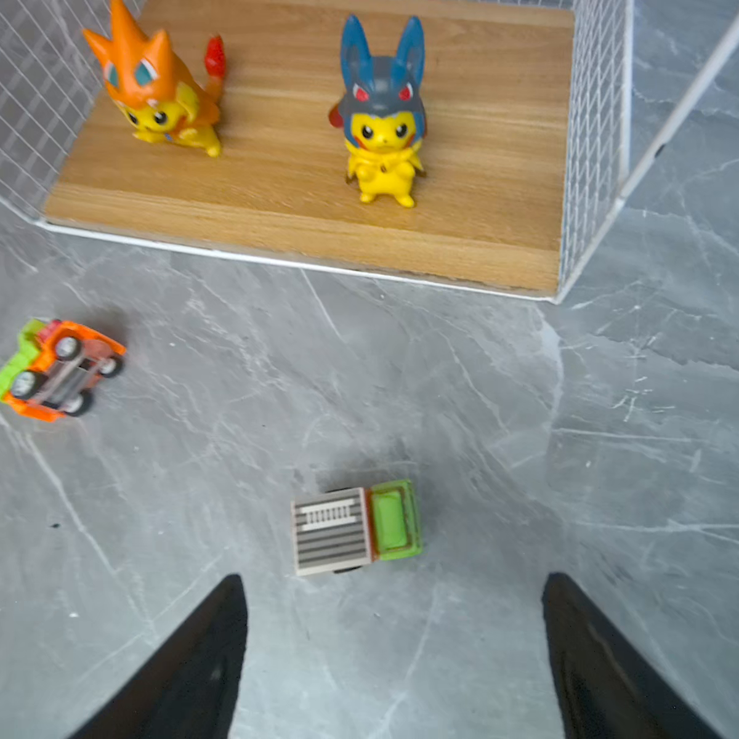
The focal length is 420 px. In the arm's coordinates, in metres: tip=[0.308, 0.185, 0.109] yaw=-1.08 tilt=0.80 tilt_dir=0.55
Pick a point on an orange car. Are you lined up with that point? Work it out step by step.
Orange car: pixel (65, 358)
Spot straight below the gripper: (402, 558)
Error right in the picture ~ -0.155 m
Error up in the picture ~ 0.081 m
Picture right, in the arm's axes = (cos(yaw), sin(yaw)) = (cos(-1.08), sin(-1.08)) = (0.471, -0.882)
Picture up, in the arm's axes = (-sin(yaw), cos(yaw)) = (0.882, 0.471)
Move = error right * picture right + error up * picture up = -0.155 * (0.471, -0.882) + 0.081 * (0.882, 0.471) = (-0.002, 0.175) m
Target = tip + move = (0.308, 0.185) + (-0.002, 0.175) = (0.306, 0.360) m
Distance to move = sqrt((-0.002)**2 + 0.175**2) = 0.175 m
Lined up (within 0.02 m)? 0.175 >= 0.02, so no
